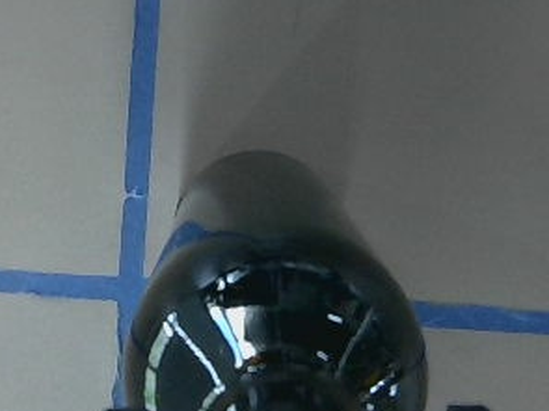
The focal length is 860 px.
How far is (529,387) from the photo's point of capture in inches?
14.74

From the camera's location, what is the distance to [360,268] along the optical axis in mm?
198

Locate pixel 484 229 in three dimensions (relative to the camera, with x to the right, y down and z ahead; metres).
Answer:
(0.086, 0.010, 0.359)

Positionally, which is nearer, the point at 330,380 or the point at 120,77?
the point at 330,380

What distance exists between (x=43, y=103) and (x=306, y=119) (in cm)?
10.5

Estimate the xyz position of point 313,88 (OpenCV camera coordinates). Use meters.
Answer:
(0.016, -0.047, 0.342)

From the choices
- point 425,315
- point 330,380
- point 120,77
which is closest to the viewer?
point 330,380

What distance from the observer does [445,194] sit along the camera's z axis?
35.4cm

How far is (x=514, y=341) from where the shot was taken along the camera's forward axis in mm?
370

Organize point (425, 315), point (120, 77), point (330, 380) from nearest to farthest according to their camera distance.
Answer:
point (330, 380) < point (120, 77) < point (425, 315)

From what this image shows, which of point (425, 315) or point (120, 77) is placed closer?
point (120, 77)

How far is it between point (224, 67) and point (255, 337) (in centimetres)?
17.7

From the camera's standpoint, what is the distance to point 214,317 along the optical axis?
18.5cm

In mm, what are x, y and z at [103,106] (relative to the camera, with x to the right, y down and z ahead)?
(-68, -39, 338)

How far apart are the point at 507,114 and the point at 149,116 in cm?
14.3

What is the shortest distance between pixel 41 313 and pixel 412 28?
0.622 feet

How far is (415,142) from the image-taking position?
34.9cm

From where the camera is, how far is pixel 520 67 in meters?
0.345

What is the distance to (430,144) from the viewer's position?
35.0cm

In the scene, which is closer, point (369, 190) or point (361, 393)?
point (361, 393)

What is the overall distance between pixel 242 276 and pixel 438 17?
188 mm

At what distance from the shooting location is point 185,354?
0.183 metres

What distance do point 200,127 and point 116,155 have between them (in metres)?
0.036
